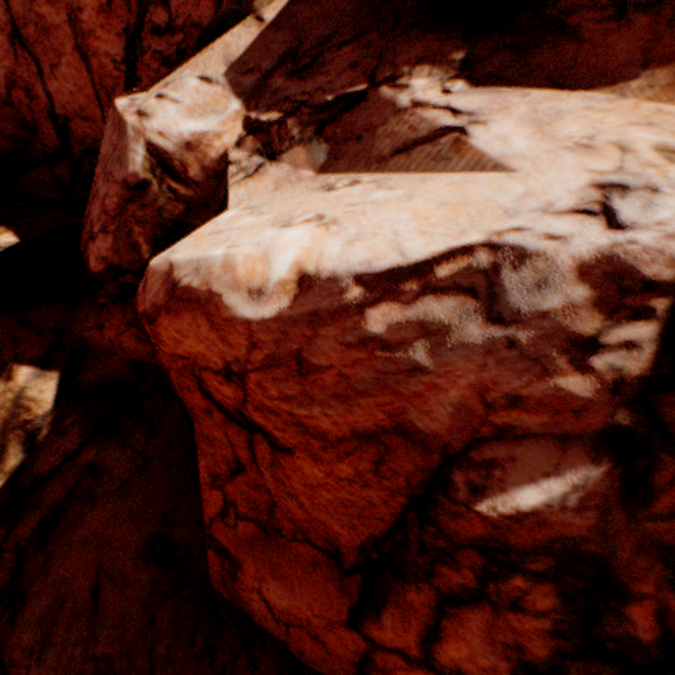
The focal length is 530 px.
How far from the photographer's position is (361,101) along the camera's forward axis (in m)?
10.9

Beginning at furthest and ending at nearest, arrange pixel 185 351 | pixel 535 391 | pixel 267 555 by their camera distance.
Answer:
pixel 267 555 > pixel 185 351 > pixel 535 391

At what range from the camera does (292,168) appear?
1071 cm

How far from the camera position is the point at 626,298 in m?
6.09

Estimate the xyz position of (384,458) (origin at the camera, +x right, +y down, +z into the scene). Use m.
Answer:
(0.55, 1.51, 6.52)

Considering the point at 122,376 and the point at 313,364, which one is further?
the point at 122,376

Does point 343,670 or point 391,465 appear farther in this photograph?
point 343,670

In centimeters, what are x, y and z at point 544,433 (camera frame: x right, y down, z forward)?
(226, 109, 603)

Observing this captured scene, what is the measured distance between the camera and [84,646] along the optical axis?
8064mm

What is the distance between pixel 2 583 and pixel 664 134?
13.0 meters

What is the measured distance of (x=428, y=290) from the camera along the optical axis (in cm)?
621

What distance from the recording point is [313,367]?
6.38 m

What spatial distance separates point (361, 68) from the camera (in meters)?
11.3

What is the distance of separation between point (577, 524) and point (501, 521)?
0.77m

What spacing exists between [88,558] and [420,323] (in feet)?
24.5

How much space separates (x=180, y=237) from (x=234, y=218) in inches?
92.5

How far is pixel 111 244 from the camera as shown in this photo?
10.7 m

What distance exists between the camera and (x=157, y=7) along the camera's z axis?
14138 millimetres

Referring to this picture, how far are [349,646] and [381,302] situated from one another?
16.4 ft

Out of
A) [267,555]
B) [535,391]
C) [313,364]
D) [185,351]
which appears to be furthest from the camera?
[267,555]

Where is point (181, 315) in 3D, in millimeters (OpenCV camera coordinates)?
(-2119, -286, 6946)

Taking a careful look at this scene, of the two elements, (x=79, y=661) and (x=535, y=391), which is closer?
(x=535, y=391)

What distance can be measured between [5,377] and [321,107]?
857 centimetres
